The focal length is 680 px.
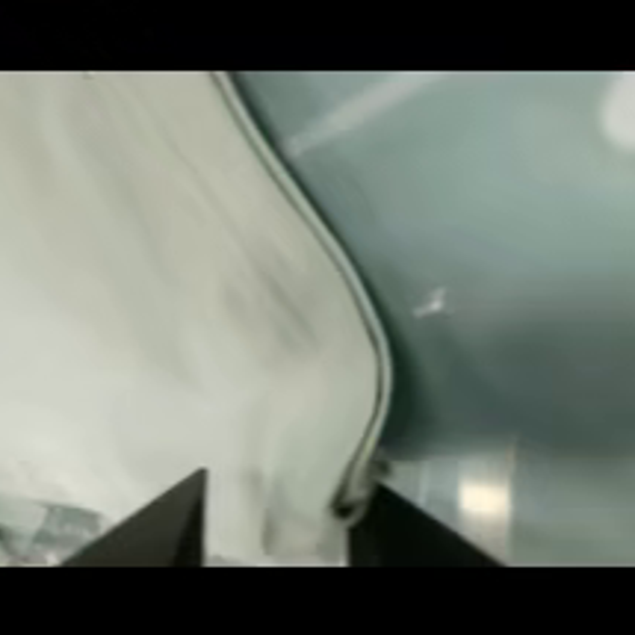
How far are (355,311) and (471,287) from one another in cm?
2.5

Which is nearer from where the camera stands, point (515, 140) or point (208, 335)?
point (515, 140)

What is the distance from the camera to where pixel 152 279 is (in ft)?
0.56

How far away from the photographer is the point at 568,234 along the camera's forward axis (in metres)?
0.12

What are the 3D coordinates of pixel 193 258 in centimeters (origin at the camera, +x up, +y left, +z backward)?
(1.4, 2.9, -15.8)

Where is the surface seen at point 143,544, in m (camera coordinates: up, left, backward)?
(-0.047, 0.036, -0.135)

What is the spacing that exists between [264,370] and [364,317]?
3.8 centimetres

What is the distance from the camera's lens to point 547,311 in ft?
0.44

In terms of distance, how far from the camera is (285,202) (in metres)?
0.14

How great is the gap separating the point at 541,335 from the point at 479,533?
7.4 centimetres

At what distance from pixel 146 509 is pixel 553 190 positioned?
0.11 metres

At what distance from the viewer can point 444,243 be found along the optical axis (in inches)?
5.23

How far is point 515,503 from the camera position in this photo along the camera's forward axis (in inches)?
6.79

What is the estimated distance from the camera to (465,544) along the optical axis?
0.14 metres

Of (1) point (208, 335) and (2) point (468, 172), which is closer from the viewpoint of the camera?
(2) point (468, 172)

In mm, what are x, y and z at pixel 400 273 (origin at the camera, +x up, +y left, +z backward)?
(9, -17, -143)

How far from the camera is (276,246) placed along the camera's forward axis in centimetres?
14.6

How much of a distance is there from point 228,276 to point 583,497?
0.325 ft

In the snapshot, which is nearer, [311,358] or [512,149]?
[512,149]

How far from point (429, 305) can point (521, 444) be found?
0.146 ft

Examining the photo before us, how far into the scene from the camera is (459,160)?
0.12 m
